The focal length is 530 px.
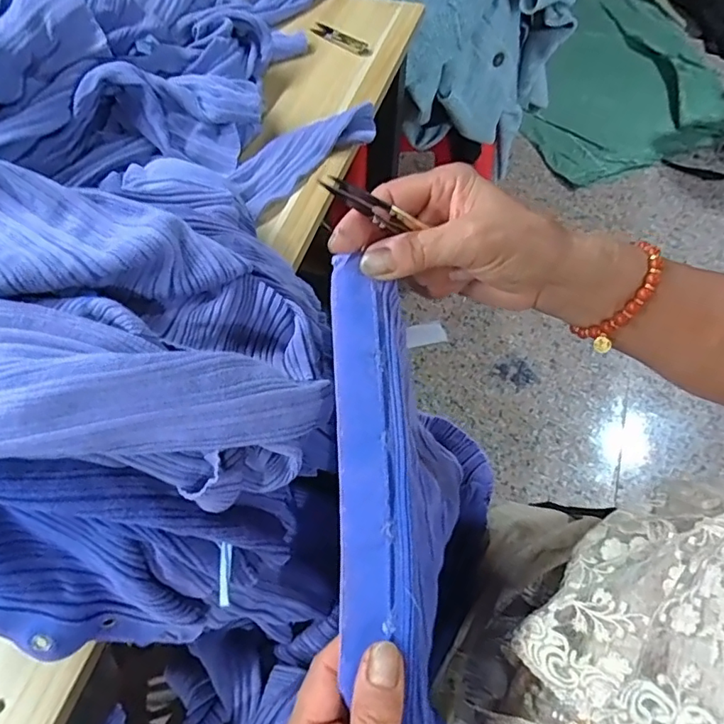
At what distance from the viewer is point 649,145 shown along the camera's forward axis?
1709mm

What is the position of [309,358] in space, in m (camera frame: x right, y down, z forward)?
(-0.031, -0.002, 0.317)

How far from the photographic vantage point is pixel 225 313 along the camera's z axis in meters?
0.301

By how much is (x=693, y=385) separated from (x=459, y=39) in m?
0.751

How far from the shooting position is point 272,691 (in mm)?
396

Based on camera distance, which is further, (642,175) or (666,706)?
(642,175)

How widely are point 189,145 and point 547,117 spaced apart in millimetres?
1522

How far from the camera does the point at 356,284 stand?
286 millimetres

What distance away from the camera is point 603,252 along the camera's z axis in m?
0.292

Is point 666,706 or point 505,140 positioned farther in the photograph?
point 505,140

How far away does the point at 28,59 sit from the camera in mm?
467

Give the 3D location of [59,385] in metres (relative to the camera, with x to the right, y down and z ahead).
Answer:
(-0.127, 0.010, 0.224)

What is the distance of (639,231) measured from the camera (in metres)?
1.544

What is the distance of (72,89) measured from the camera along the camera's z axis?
487 millimetres

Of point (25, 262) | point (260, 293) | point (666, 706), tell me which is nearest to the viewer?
point (666, 706)

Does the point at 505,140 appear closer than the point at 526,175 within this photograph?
Yes

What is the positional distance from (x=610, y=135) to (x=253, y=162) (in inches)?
61.31

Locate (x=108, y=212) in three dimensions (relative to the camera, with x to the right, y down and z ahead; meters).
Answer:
(-0.143, -0.084, 0.301)

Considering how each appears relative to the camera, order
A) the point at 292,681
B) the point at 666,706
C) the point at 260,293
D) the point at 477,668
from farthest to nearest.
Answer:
the point at 292,681 > the point at 477,668 > the point at 260,293 > the point at 666,706

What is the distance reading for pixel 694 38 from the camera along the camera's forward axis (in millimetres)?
2024

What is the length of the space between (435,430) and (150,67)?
1.585 feet

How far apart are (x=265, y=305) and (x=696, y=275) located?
256 millimetres

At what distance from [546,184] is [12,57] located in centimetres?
149.0
